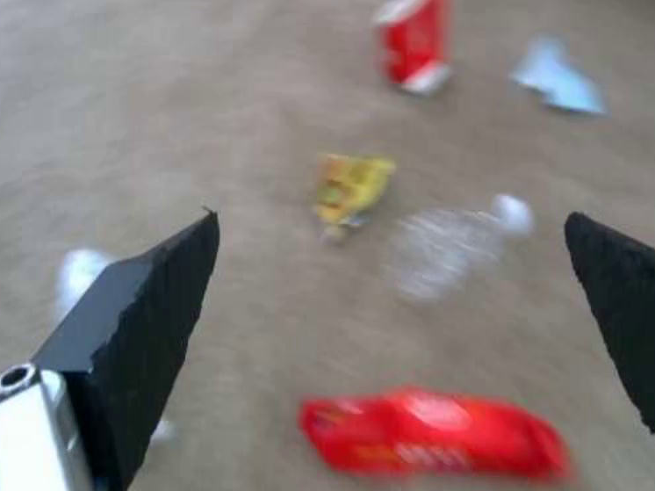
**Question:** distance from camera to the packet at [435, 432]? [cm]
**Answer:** 33.0 centimetres

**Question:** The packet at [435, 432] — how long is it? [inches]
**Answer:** 8.3 inches

